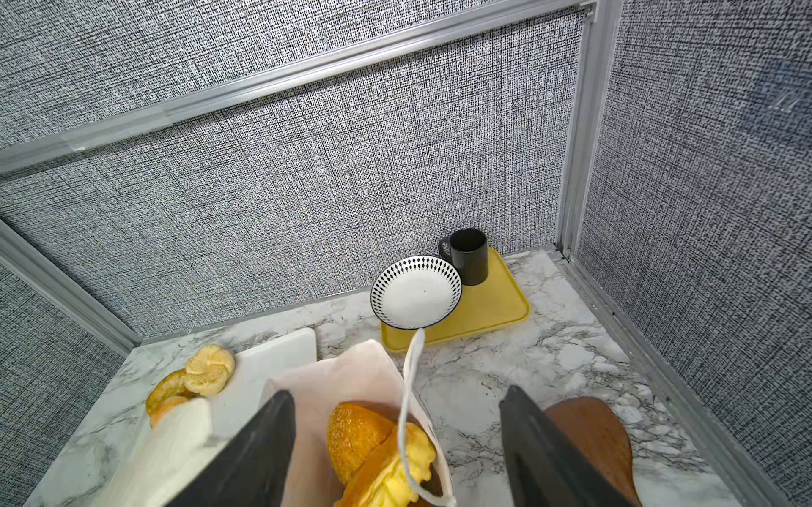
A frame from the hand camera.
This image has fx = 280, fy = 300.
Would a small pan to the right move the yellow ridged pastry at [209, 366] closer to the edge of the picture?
Yes
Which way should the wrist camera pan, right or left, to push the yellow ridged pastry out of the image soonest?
Right
